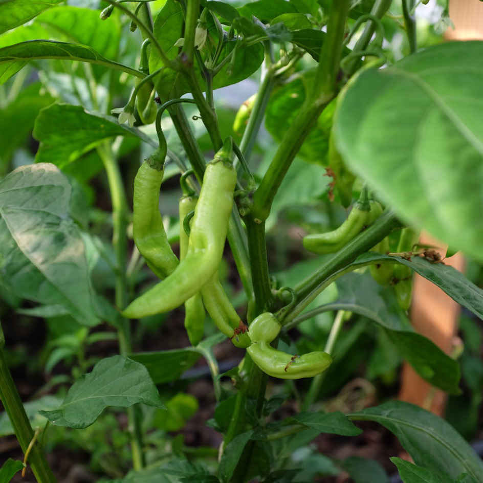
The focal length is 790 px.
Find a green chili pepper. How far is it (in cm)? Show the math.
Location: (197, 242)
Edge pixels: (159, 312), (231, 140)
Span in the image = √((231 - 159)² + (312 - 140)²) = 186 px
Actual span ≈ 8.6 cm
Depth = focal length × actual span / span in the image = 790 × 8.6 / 186 = 36.5 cm
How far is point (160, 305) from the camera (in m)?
0.342
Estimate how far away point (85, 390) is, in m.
0.439
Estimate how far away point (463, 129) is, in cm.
29.5
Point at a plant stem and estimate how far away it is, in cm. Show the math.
Location: (120, 283)
Edge pixels: (107, 145), (138, 467)
Span in the image = √((138 - 107)² + (467 - 145)²) = 323 px
Actual span ≈ 28.3 cm
Depth = focal length × actual span / span in the image = 790 × 28.3 / 323 = 69.2 cm
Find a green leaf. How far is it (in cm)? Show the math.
Location: (398, 330)
Edge pixels: (341, 277), (460, 391)
Span in the image = √((460 - 341)² + (391 - 277)²) = 165 px
Actual span ≈ 11.6 cm
Depth = focal length × actual span / span in the image = 790 × 11.6 / 165 = 55.5 cm
